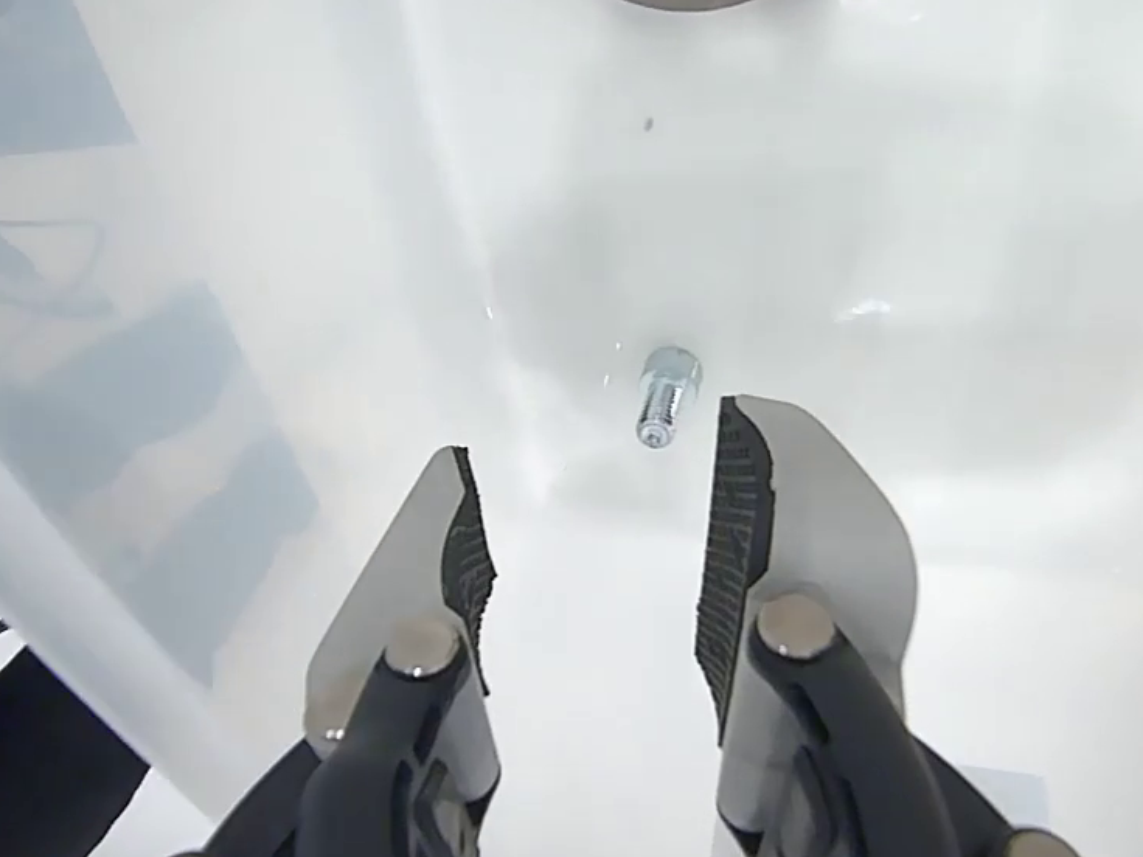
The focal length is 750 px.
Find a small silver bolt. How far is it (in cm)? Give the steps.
Position in the image: (670, 395)
Edges: (648, 447), (681, 349)
Apparent size = √((681 - 648)² + (447 - 349)²) = 103 px
Real size ≈ 2.2 cm
Depth = focal length × real size / apparent size = 750 × 2.2 / 103 = 16.0 cm
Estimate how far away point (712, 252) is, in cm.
14.1
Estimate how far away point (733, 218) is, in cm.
13.6
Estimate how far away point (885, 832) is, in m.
0.07
